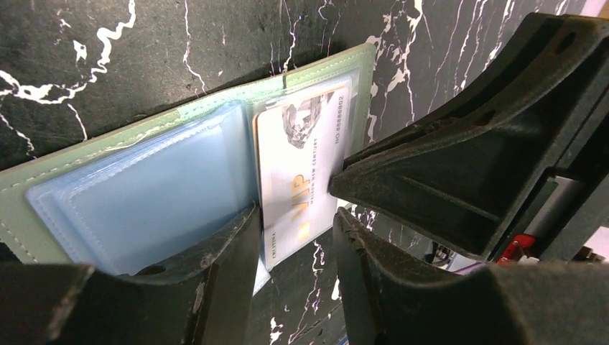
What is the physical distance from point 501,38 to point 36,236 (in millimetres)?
366

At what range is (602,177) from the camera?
108mm

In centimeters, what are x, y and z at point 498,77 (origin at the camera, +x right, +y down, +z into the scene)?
(8.7, -4.3, 13.4)

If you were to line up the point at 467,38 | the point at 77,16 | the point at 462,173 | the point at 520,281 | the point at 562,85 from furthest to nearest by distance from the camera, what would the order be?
the point at 467,38, the point at 462,173, the point at 562,85, the point at 77,16, the point at 520,281

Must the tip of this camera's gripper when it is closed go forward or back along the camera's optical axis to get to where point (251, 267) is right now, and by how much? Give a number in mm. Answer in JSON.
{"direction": "back", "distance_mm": 24}

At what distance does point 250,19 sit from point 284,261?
0.437 ft

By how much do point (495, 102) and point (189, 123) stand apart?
119mm

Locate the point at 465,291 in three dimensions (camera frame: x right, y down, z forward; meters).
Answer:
(0.021, 0.014, 0.038)

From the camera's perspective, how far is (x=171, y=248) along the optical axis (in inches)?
4.73

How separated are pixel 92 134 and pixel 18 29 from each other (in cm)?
3.0

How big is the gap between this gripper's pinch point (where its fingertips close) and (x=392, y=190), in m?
0.05

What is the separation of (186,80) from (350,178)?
0.09 metres

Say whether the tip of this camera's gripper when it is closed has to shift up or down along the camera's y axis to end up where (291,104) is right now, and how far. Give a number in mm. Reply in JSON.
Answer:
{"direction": "up", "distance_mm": 47}

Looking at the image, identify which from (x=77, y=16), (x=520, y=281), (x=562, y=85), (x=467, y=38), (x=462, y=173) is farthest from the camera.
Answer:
(x=467, y=38)

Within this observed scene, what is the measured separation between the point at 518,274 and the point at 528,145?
0.370ft

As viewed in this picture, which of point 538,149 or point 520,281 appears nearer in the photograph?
point 520,281

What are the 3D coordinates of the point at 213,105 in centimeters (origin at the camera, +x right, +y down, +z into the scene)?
(-3.1, -2.6, 11.3)

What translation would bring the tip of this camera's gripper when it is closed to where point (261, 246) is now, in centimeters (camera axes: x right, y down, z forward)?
(-1.6, 1.8, 0.7)

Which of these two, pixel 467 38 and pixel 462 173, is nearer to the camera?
pixel 462 173

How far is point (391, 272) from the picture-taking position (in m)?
0.07

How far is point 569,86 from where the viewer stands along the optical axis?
0.11 m

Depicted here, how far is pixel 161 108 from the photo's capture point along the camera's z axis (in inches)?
4.11

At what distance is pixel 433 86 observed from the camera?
0.763ft

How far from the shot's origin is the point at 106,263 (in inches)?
4.11

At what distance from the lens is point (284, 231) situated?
16.2cm

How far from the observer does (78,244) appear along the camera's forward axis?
9.7 centimetres
